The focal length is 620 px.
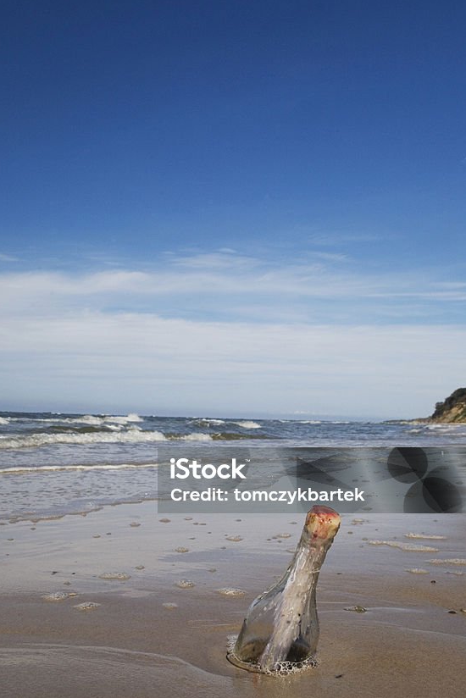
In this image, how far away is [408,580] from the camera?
15.5 feet

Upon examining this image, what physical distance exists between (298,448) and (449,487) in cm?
1091

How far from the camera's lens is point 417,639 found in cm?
334

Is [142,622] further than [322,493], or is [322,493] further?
[322,493]

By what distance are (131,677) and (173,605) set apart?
1252 millimetres

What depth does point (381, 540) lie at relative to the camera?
6382mm

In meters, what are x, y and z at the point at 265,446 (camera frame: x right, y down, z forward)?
(1.17, 3.57, 22.46)

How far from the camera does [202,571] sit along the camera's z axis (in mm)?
5017

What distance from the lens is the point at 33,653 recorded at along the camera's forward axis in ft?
10.2

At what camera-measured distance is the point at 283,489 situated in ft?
35.0

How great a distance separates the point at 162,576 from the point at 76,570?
73cm

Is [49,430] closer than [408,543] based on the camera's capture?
No

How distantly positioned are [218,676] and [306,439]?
27445 mm

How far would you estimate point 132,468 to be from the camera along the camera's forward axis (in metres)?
14.2

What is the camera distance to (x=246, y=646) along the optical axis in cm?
291

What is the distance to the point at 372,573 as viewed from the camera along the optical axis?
16.3 ft

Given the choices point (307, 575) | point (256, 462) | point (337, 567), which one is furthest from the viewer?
point (256, 462)

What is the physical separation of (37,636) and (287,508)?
5472 mm

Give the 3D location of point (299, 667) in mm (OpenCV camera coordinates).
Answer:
(297, 1438, 2819)

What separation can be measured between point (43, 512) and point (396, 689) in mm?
6205

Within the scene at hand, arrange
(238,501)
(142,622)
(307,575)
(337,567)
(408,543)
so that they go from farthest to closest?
(238,501) > (408,543) > (337,567) > (142,622) > (307,575)

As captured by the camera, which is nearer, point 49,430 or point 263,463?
point 263,463

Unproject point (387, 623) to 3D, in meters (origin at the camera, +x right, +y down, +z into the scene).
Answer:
(0.89, 1.60, 3.64)
